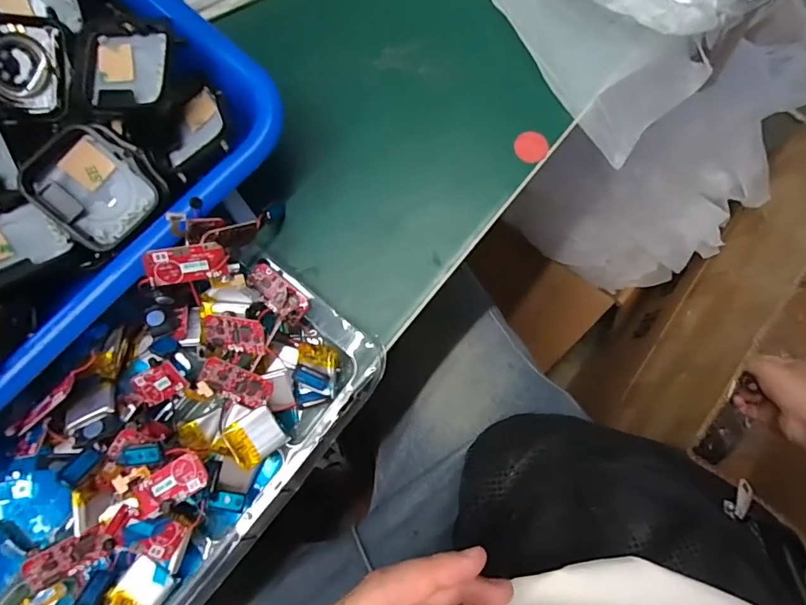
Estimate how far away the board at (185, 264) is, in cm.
18.1
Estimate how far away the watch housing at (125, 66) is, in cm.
19.3
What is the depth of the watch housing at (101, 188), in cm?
18.1
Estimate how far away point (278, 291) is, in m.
0.200
